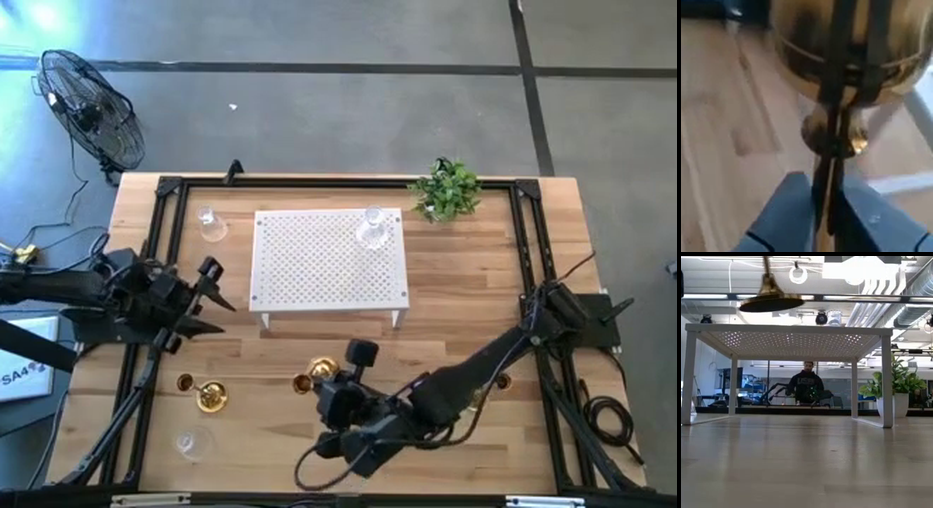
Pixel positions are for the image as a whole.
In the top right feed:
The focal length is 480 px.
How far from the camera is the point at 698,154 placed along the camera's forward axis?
401mm

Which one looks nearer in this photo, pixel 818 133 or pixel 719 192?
pixel 818 133

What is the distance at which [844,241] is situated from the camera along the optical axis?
0.272 feet

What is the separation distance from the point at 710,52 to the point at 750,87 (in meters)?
0.059

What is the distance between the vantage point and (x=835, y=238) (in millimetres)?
90

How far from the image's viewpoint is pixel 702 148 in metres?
0.407

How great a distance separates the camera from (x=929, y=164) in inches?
19.43

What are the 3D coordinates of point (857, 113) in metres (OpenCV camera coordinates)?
(0.010, -0.003, 0.094)

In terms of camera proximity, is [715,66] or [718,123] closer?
[718,123]

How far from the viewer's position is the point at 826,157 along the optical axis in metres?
0.096

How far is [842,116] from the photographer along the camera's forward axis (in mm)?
91

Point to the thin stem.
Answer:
(822, 163)

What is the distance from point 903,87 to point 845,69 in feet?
0.043

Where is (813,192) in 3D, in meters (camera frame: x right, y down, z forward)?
(0.001, 0.013, 0.093)

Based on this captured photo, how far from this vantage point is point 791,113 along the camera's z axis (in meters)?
0.471

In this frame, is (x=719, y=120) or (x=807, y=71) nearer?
(x=807, y=71)

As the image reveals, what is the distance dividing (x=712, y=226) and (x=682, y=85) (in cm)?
14.7
